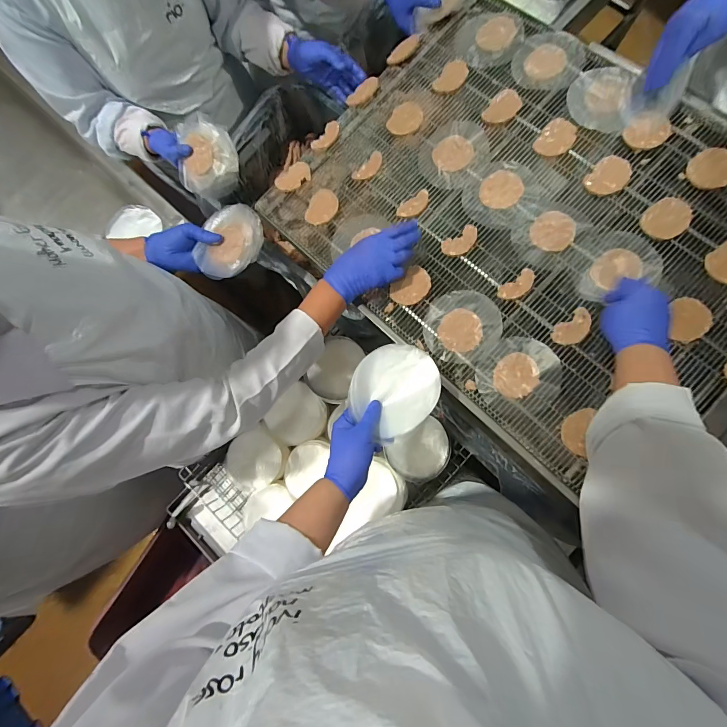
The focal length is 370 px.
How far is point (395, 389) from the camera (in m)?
0.51
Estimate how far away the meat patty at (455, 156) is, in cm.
66.2
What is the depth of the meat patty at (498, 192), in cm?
63.0
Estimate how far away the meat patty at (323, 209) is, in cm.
67.8
